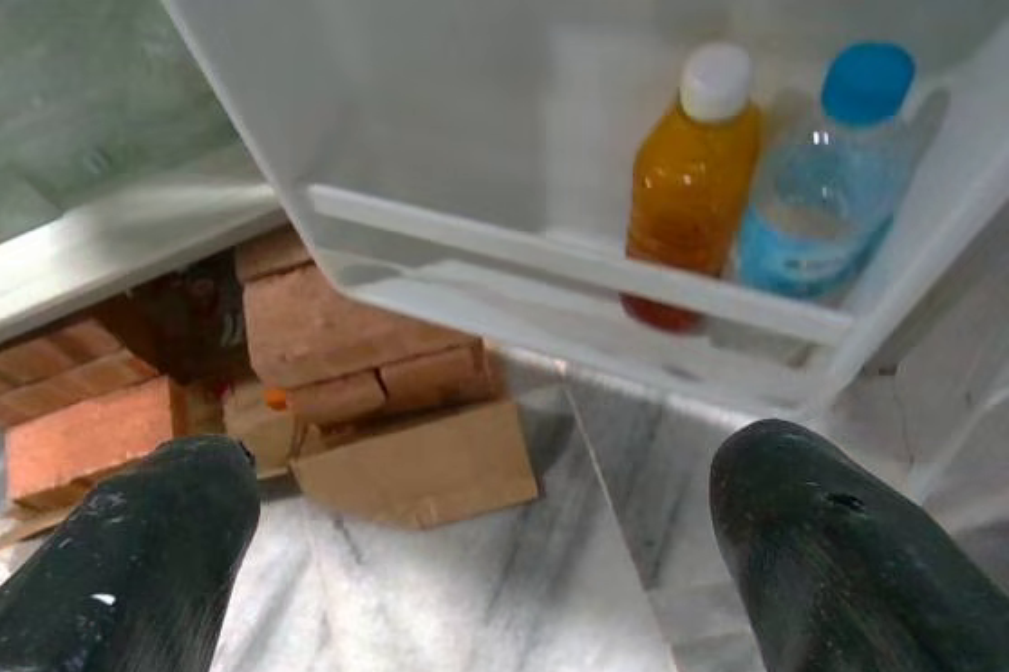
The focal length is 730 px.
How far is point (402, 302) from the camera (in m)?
0.529
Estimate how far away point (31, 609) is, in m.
0.060
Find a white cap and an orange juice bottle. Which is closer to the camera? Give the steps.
White cap: pixel (716, 71), depth ~ 30.7 cm
Orange juice bottle: pixel (697, 158), depth ~ 34.0 cm
Compare the depths: 30.7 < 34.0
Closer to the camera: white cap
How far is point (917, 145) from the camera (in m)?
0.285
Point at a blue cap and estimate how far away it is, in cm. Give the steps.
Pixel: (870, 73)
Edges: (867, 44), (867, 125)
Size in pixels = 125 - 44 = 81 px
True size ~ 2.9 cm
Distance from the camera = focal length * true size / size in pixels = 730 * 2.9 / 81 = 26.1 cm
